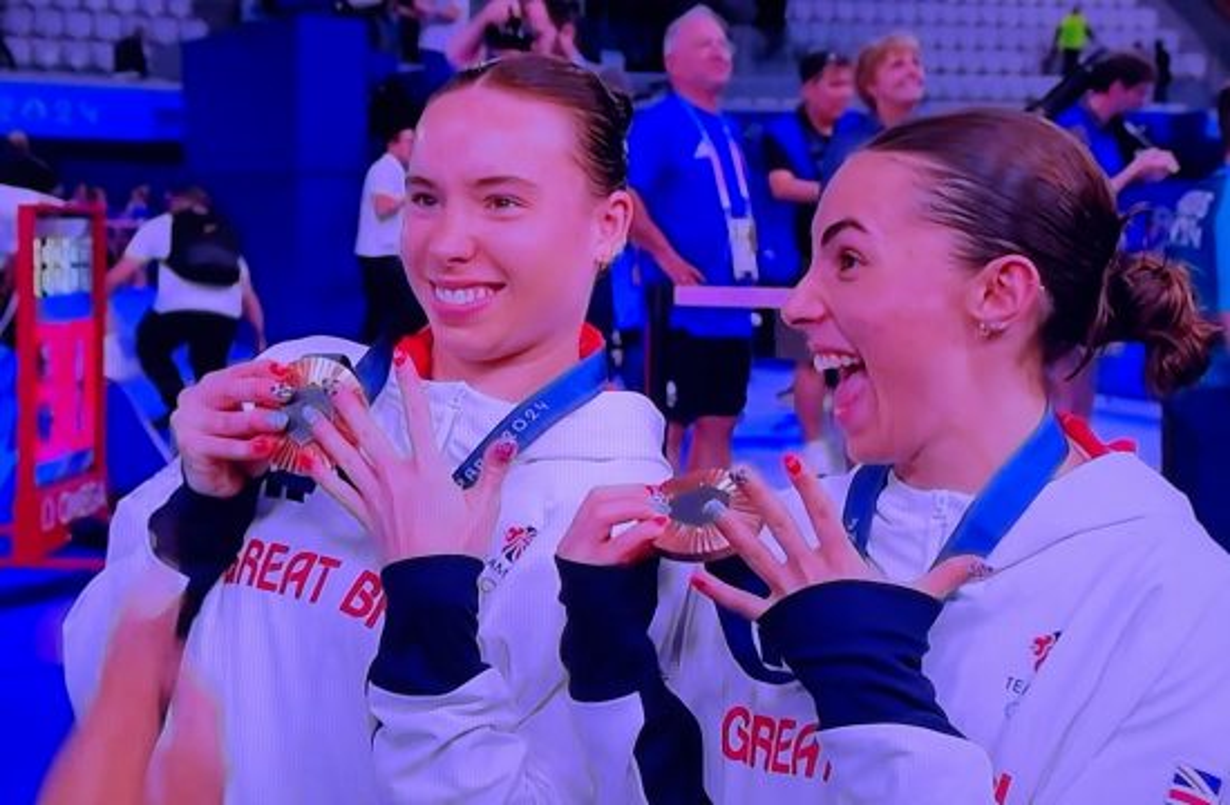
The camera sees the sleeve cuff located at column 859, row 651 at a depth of 147.1 centimetres.
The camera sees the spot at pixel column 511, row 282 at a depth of 176.2 centimetres.
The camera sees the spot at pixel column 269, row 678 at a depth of 174.2 centimetres.
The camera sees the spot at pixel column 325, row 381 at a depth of 167.0 centimetres.
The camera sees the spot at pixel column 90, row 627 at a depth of 182.7 centimetres.
